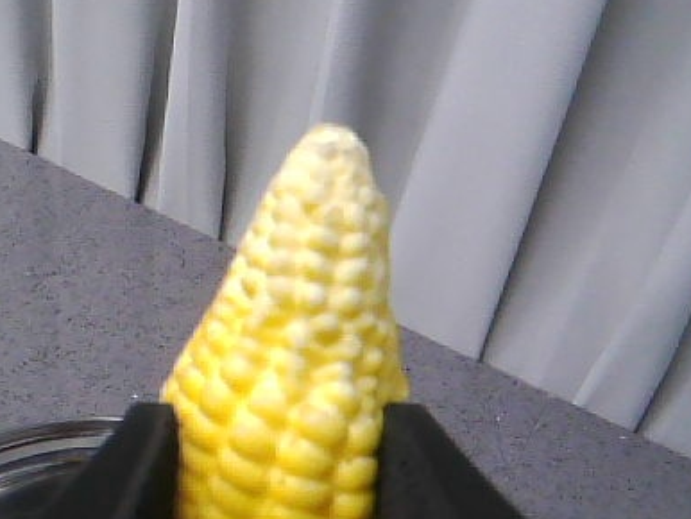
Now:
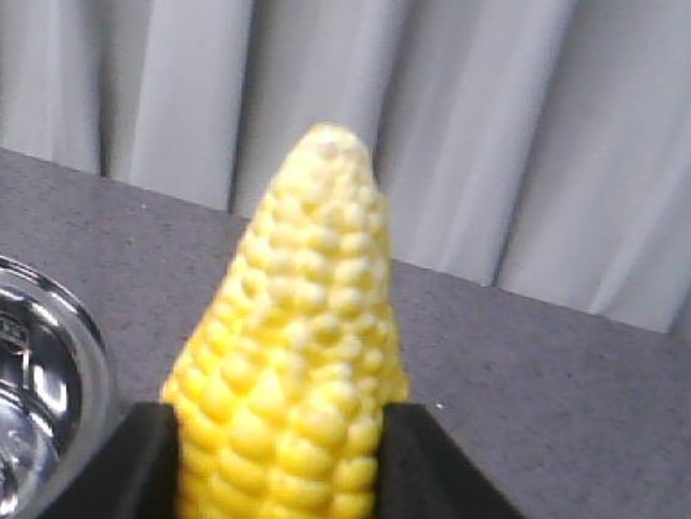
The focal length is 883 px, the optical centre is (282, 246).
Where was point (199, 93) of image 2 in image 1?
[469, 227]
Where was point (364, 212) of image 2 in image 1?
moved
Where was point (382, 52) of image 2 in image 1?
out of view
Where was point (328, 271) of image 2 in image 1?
moved
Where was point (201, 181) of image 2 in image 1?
[451, 320]
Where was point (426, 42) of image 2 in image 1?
out of view
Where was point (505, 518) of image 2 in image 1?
on the gripper
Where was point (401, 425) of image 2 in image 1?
on the gripper
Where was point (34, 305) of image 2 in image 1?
out of view
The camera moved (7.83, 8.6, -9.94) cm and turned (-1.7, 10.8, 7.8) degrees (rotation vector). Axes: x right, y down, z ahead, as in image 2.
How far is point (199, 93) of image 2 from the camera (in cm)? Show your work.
Match in image 1: (469, 227)
Lens distortion: small
Without the rotation = (469, 227) rotated by (1.7, -10.8, -7.8) degrees = (295, 188)
Shift in x = 295 − 199 = 96 px
Pixels from centre = 295 − 282 = 13 px
Depth = (focal length × move right − pixels from centre × move ahead) / shift = (883 × 7.83 − 13 × (-9.94)) / 96 = (6913.89 − (-129.22)) / 96 = 7043.11 / 96 = 73.4 cm
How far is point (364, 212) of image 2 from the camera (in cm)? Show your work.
Match in image 1: it moved, so can't triangulate
Depth by eye ≈ 11.4 cm
